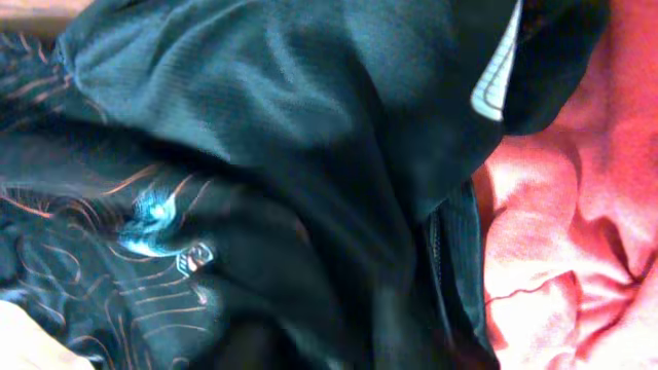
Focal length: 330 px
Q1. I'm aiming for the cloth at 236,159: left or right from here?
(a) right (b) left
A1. (b) left

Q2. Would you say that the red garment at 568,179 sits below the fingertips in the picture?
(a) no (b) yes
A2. (a) no

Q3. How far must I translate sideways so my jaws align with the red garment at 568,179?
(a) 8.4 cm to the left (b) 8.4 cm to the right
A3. (b) 8.4 cm to the right

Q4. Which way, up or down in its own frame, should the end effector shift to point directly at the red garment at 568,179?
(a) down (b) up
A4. (b) up

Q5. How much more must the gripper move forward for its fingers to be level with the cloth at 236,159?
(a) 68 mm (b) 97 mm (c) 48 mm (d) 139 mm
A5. (a) 68 mm

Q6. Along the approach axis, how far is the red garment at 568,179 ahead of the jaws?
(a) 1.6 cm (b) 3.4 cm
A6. (b) 3.4 cm

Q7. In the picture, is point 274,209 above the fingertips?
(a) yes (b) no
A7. (a) yes

